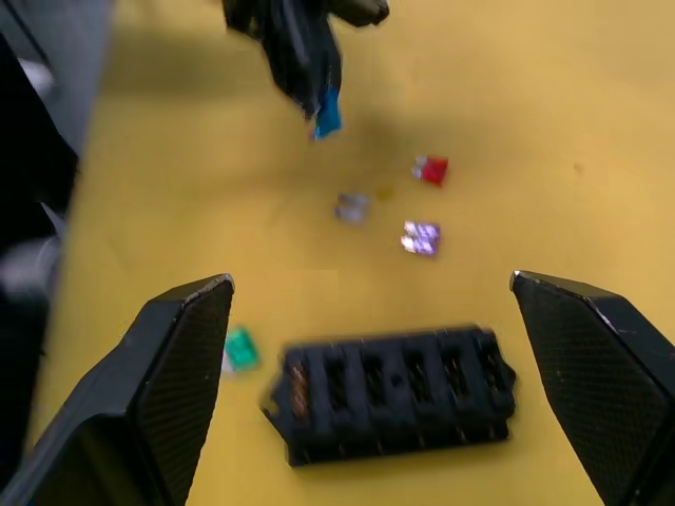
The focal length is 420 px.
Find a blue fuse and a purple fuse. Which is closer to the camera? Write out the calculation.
Blue fuse: at (329, 120), depth: about 17.8 cm
Purple fuse: at (423, 231), depth: about 22.5 cm
Depths: 17.8 < 22.5
Answer: blue fuse
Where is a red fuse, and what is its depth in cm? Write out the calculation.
Position in the image: (432, 168)
Endpoints: (416, 163), (445, 173)
Apparent size = sqrt((445 - 416)^2 + (173 - 163)^2) = 31 px
True size: about 1.8 cm
Depth = focal length * true size / apparent size = 420 * 1.8 / 31 = 24.4 cm
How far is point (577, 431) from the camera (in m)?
0.078
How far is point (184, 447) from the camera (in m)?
0.072
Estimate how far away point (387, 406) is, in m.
0.159
